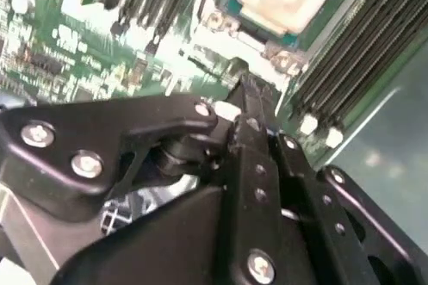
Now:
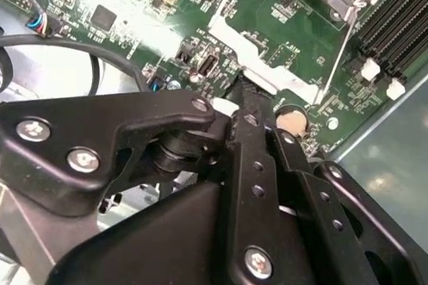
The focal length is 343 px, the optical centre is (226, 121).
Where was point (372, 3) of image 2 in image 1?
[304, 70]
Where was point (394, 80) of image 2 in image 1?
[333, 130]
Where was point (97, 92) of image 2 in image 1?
hidden
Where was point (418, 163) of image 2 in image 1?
hidden
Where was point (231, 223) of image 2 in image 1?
on the gripper
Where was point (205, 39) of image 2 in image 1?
hidden
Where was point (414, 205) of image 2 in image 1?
hidden
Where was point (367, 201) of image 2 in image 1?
on the gripper
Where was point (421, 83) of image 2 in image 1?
[360, 129]
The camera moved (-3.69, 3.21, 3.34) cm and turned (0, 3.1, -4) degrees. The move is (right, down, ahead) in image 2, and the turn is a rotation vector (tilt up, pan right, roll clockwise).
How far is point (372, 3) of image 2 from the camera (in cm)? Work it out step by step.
Same point in image 1: (304, 70)
Lens distortion: small
Without the rotation = (304, 70) rotated by (0, -3.1, 4) degrees = (288, 75)
Parallax in x = 288 - 372 = -84 px
Pixels from centre = 288 - 226 = 62 px
Depth = (focal length × move right - pixels from centre × move ahead) / parallax = (343 × (-3.69) - 62 × 3.34) / (-84) = (-1265.67 - 207.08) / (-84) = -1472.75 / (-84) = 17.5 cm
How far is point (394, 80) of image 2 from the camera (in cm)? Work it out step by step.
Same point in image 1: (333, 130)
Lens distortion: small
Without the rotation = (333, 130) rotated by (0, -3.1, 4) degrees = (312, 137)
Parallax in x = 312 - 394 = -82 px
Pixels from centre = 312 - 226 = 86 px
Depth = (focal length × move right - pixels from centre × move ahead) / parallax = (343 × (-3.69) - 86 × 3.34) / (-82) = (-1265.67 - 287.24) / (-82) = -1552.91 / (-82) = 18.9 cm
